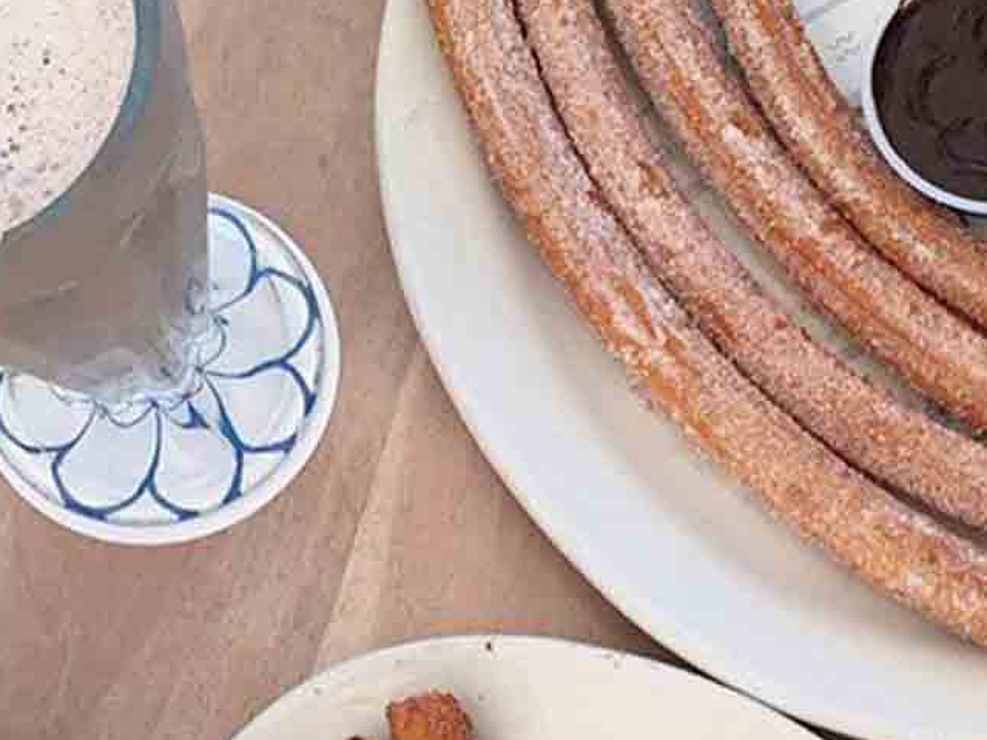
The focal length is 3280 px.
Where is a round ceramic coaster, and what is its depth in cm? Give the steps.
Location: (195, 426)
Edges: (34, 504), (332, 310)
Size in the image = sqrt((332 - 34)^2 + (504 - 310)^2) = 356 px
Physical size ≈ 9.3 cm
Depth = focal length * physical size / size in the image = 3280 * 9.3 / 356 = 85.7 cm
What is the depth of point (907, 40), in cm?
83.9
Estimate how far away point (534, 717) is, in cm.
82.2
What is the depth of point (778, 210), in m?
0.835
